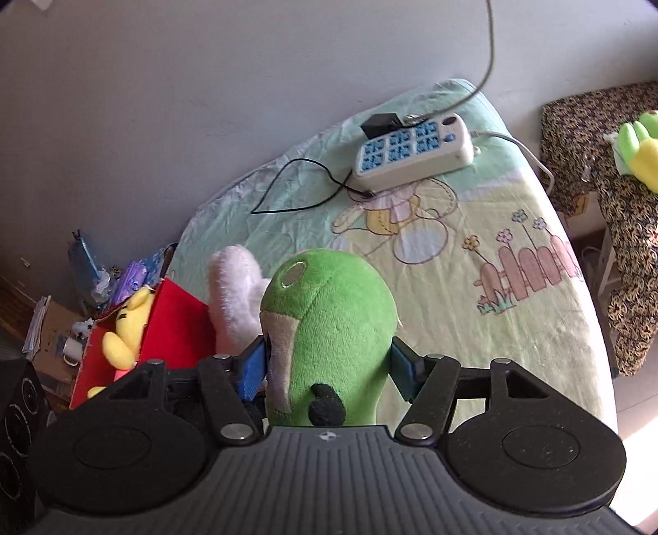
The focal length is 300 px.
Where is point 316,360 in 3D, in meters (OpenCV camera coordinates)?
(-0.005, 0.035, 0.111)

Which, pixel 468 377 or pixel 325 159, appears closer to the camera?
pixel 468 377

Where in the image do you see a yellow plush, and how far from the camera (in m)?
[128,329], 0.293 m

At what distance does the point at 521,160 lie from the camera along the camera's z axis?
32.0cm

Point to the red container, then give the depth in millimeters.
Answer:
[173,321], 343 millimeters

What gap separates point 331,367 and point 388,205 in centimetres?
32.4

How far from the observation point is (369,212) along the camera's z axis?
41.5 cm

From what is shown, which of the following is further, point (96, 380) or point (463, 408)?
point (96, 380)

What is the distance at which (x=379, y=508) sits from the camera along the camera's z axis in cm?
3.6

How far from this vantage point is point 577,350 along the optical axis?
180 millimetres

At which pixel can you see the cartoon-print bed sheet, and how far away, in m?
(473, 288), 0.270 m

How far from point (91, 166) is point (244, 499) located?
3.475 feet

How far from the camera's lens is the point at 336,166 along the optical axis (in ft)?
1.748

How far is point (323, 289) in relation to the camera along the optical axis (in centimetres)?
11.6

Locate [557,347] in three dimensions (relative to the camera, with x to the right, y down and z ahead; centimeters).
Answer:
(18.7, 6.5, 19.3)

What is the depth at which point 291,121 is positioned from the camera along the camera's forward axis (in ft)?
2.061

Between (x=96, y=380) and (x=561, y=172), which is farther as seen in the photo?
(x=561, y=172)

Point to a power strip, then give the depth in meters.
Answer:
(411, 152), 0.381 meters

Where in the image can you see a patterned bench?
[625, 231]

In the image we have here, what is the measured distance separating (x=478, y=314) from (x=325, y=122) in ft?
1.771

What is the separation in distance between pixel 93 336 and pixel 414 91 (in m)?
0.801

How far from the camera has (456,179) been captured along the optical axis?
357 mm
